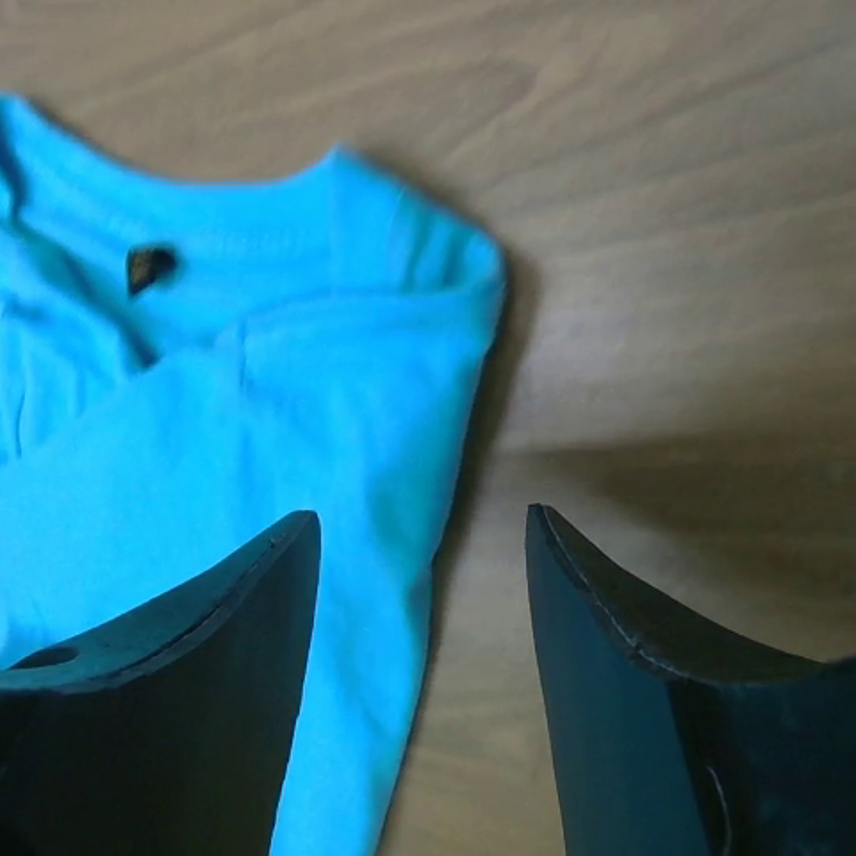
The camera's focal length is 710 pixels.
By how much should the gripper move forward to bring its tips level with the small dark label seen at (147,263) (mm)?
Around 102 millimeters
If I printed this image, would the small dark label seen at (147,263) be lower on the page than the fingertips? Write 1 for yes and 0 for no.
0
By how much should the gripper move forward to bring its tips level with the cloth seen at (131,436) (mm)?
Around 68 millimeters
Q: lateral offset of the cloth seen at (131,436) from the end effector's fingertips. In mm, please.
Left by 99 millimeters
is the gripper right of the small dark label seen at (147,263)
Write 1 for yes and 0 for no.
1
